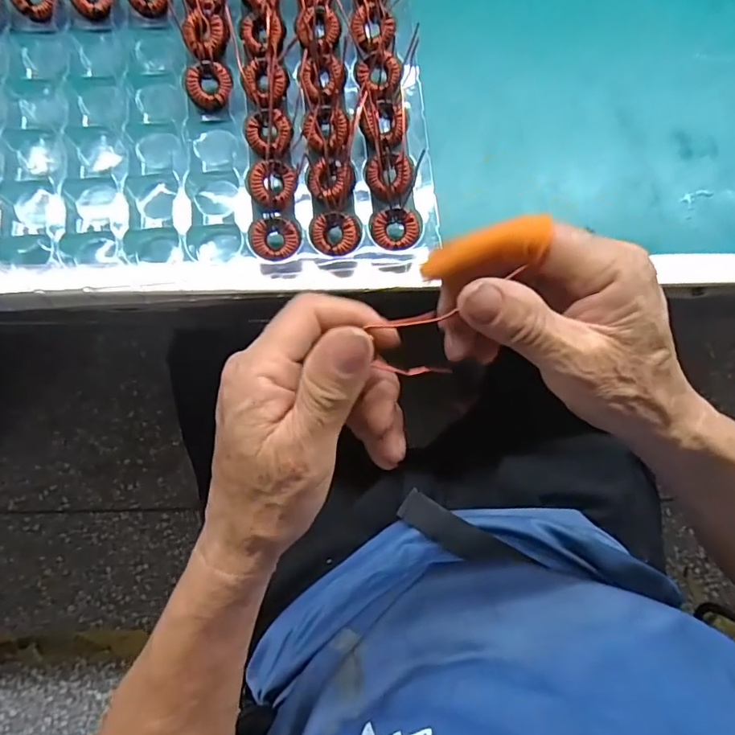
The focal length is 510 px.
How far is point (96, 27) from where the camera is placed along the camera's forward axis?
31.8 cm

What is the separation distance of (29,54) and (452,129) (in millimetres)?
267

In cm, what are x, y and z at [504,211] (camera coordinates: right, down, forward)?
(8.4, -9.6, 31.6)

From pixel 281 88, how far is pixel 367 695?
0.37 metres

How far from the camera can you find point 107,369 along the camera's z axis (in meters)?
1.00

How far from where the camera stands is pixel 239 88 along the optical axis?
0.31 m

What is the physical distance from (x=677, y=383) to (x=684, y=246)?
14.3 cm

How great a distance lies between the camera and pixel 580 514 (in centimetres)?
39.2

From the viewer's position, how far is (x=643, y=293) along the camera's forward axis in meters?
0.20

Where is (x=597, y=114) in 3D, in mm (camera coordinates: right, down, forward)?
(148, -163, 331)

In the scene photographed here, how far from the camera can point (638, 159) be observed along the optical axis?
1.069ft

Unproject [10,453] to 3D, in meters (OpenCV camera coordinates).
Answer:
(-0.664, 0.161, 0.954)

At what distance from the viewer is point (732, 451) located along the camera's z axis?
0.24 metres

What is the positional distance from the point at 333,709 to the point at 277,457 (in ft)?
0.72

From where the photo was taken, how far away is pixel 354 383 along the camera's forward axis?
0.620ft

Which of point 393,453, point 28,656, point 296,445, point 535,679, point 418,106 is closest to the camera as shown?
point 296,445

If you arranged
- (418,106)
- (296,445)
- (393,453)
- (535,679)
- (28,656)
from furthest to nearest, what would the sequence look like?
(28,656) > (418,106) > (535,679) > (393,453) > (296,445)

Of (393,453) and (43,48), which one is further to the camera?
(43,48)

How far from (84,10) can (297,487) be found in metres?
0.33

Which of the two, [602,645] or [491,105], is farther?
[491,105]

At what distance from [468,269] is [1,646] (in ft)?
3.66

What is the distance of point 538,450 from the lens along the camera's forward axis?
42.0 cm

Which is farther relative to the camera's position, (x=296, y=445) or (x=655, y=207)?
(x=655, y=207)
